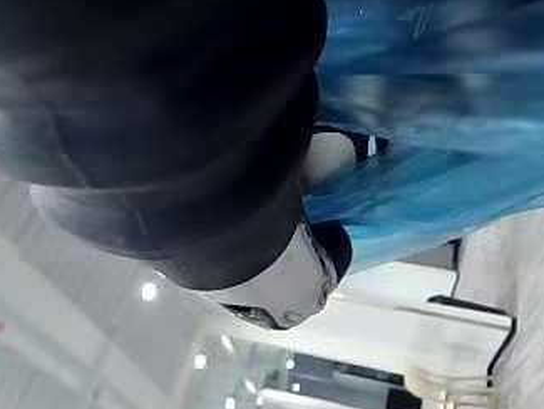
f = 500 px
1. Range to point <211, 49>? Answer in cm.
About 9.9 cm from the camera.
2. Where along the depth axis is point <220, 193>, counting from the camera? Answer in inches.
3.5 in from the camera.
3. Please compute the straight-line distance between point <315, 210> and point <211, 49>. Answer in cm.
Roughly 8.8 cm in a straight line.
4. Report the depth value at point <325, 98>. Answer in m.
It's 0.150 m away.
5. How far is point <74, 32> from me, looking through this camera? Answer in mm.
Looks like 92 mm.
